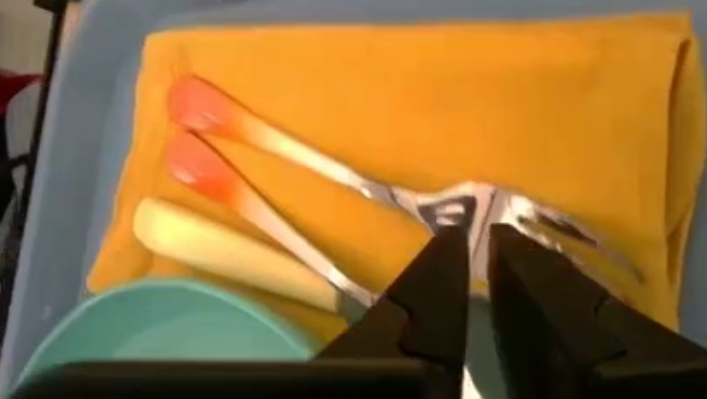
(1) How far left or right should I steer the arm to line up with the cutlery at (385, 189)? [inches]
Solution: About 0.8 inches left.
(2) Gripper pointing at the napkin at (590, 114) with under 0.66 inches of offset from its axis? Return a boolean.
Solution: False
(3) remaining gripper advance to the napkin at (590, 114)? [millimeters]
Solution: Roughly 28 millimeters.
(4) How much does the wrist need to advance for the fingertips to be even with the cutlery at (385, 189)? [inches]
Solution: 2.3 inches more.
